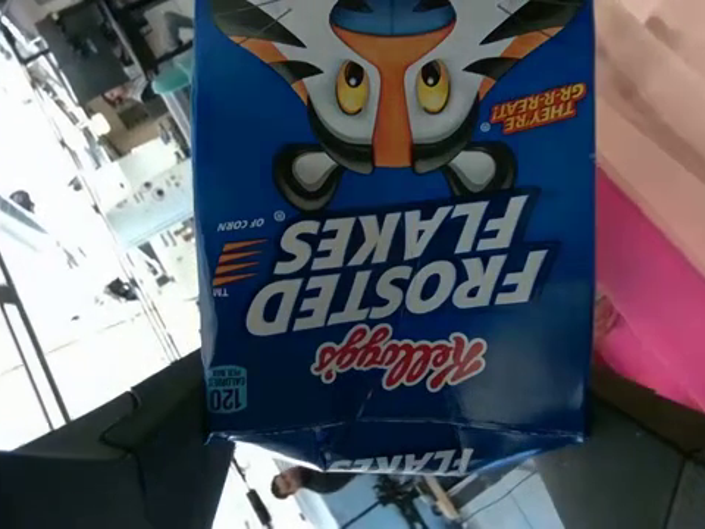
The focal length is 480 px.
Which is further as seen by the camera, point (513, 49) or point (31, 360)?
point (31, 360)

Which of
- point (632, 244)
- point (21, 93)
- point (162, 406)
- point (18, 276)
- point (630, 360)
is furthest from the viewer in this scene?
point (21, 93)

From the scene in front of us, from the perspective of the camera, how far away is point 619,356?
0.457 m

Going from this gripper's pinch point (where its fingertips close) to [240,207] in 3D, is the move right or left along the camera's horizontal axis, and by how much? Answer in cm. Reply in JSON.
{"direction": "left", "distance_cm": 2.5}

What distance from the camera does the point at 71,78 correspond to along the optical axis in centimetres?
363.7

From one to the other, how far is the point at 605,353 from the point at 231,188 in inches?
19.21

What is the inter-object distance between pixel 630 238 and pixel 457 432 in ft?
1.008

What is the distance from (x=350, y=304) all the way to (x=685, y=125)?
0.290 m

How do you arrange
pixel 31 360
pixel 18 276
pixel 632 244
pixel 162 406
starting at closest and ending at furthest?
pixel 162 406
pixel 632 244
pixel 31 360
pixel 18 276

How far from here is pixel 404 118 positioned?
0.081 meters

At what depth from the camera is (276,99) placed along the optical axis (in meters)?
0.081

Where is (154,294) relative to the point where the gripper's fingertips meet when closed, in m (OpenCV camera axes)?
(-1.474, 0.203, 3.361)

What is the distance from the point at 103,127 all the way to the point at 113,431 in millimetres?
4333

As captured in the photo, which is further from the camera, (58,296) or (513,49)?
(58,296)

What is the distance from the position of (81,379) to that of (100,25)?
2.749 metres

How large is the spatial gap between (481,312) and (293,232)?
3.5cm

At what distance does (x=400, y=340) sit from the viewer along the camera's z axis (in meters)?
0.082

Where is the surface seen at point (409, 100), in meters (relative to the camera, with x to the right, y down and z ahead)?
(0.009, -0.028, 0.081)

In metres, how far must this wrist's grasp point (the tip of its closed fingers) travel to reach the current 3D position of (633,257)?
0.284

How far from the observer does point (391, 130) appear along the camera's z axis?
3.18 inches

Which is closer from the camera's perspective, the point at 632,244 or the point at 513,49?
the point at 513,49

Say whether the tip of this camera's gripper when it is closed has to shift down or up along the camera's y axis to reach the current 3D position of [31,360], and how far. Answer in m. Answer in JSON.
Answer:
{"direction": "down", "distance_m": 0.542}

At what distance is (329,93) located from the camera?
8.1cm

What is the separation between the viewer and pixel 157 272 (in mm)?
3534

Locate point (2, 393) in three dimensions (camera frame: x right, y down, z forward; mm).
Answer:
(-1942, 712, 2531)

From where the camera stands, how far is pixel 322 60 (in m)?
0.081

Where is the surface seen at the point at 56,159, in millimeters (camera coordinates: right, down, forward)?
(-2266, -804, 3536)
